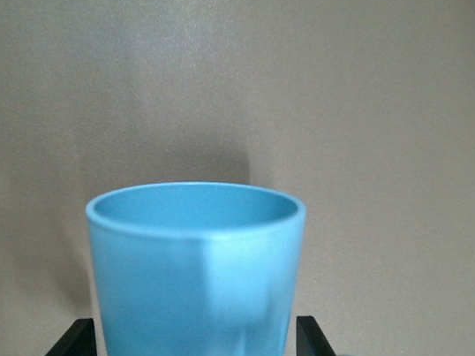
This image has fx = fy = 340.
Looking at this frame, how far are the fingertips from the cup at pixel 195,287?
~7.1 centimeters
